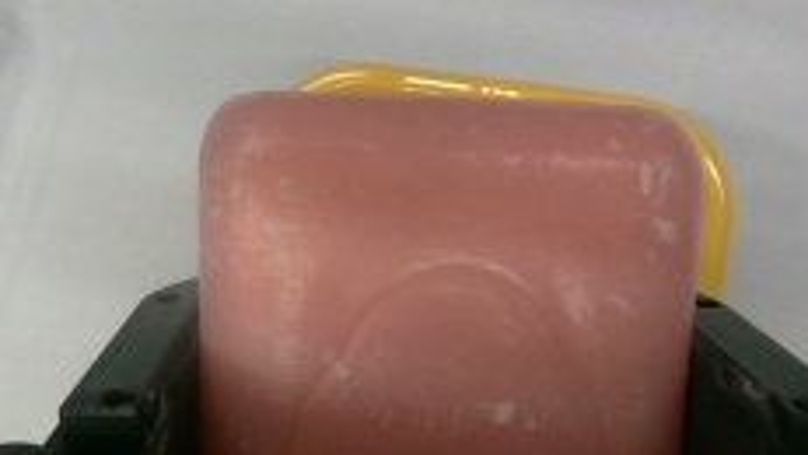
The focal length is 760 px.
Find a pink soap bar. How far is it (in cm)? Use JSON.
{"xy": [449, 239], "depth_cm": 6.7}
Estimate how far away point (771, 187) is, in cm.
17.3
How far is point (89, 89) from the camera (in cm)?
20.3
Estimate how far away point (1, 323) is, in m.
0.20
